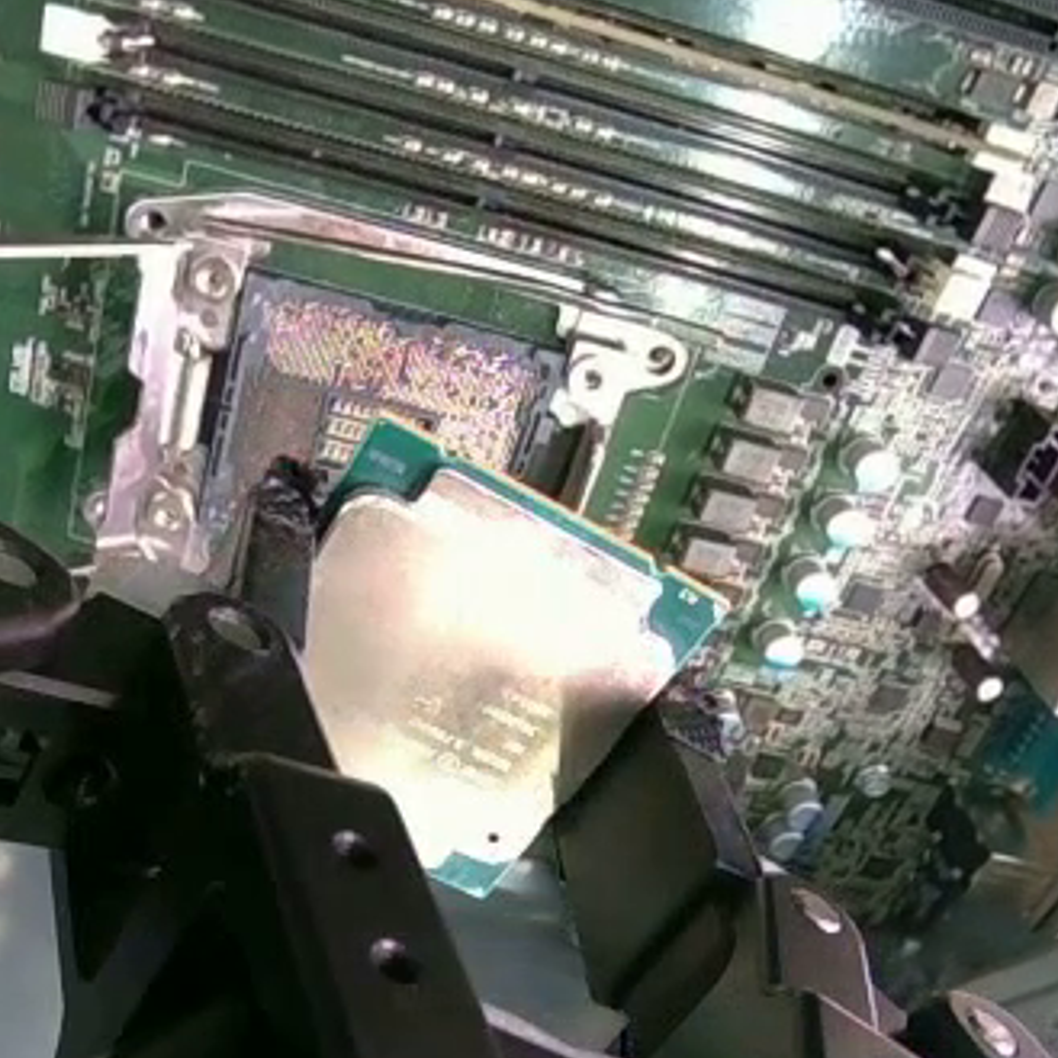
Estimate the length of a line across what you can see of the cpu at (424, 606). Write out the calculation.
Actual size ≈ 4.0 cm
Endpoints: (329, 525), (600, 757)
Apparent size = √((600 − 329)² + (757 − 525)²) = 357 px
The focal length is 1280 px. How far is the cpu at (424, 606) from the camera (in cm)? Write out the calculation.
Distance = focal length × actual size / apparent size = 1280 × 4.0 / 357 = 14.3 cm
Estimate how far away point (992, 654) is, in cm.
26.6
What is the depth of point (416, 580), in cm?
13.6
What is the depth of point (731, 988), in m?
0.11
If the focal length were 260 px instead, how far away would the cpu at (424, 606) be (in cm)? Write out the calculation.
Distance = focal length × actual size / apparent size = 260 × 4.0 / 357 = 2.9 cm
